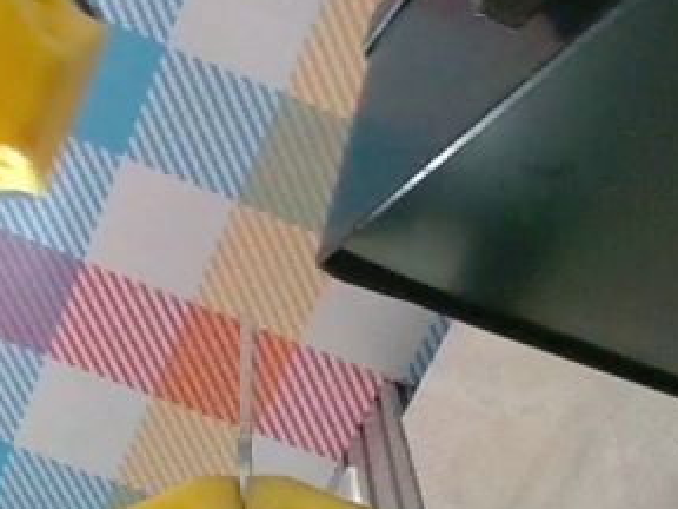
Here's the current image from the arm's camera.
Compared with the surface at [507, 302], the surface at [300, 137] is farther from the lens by 0.414 m.
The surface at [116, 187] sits 0.658 m from the camera.
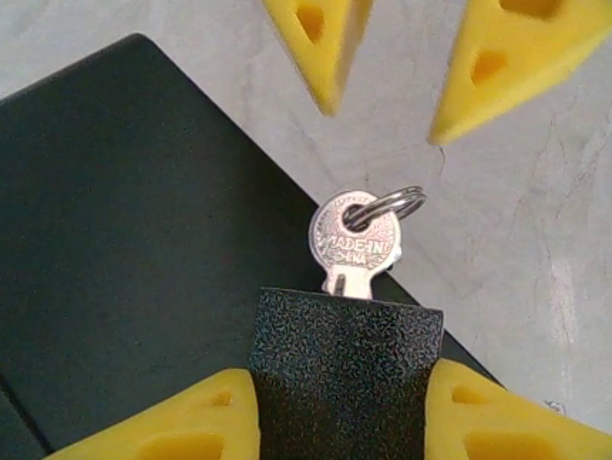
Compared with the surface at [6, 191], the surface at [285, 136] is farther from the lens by 0.224 m.
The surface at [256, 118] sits 0.347 m from the camera.
